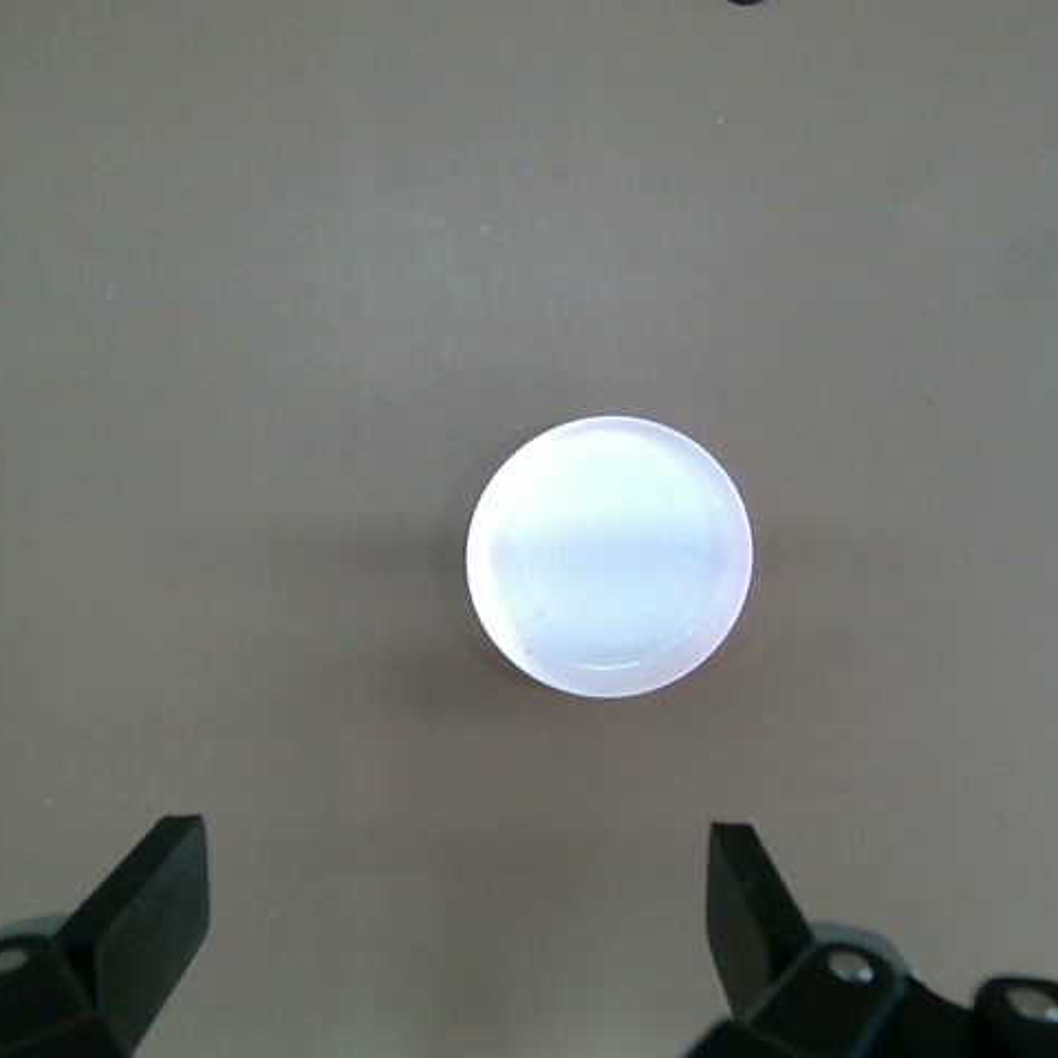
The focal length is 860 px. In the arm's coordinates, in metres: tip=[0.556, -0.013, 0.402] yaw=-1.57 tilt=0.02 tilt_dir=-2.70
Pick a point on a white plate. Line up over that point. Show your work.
White plate: pixel (611, 552)
Spot straight below the gripper: (494, 543)
Gap right in the picture ≈ 0.078 m
Gap up in the picture ≈ -0.007 m
Picture right, in the arm's axes = (cos(yaw), sin(yaw)) = (cos(-1.57), sin(-1.57)) = (0.001, -1.000)
Picture up, in the arm's axes = (-sin(yaw), cos(yaw)) = (1.000, 0.001)
Move = gap right × picture right + gap up × picture up = 0.078 × (0.001, -1.000) + (-0.007) × (1.000, 0.001) = (-0.007, -0.078) m
New position = tip + move = (0.556, -0.013) + (-0.007, -0.078) = (0.549, -0.091) m
Distance to move = √((-0.007)² + (-0.078)²) = 0.078 m
Lined up before moving (within 0.02 m)? 0.078 ≥ 0.02, so no
